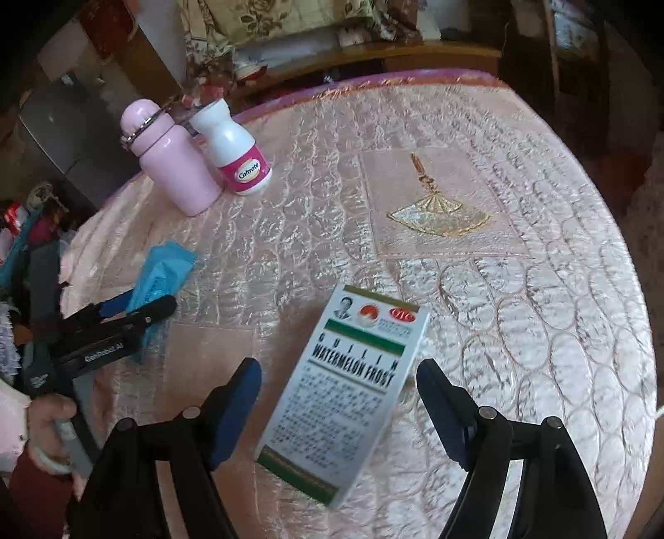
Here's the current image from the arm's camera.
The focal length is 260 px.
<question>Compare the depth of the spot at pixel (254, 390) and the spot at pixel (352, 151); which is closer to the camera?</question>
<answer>the spot at pixel (254, 390)</answer>
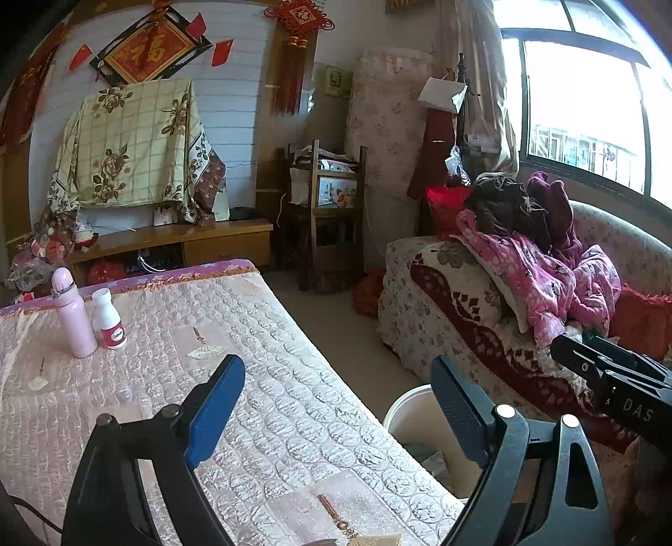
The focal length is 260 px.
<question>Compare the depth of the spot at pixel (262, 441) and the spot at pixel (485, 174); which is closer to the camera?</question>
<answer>the spot at pixel (262, 441)</answer>
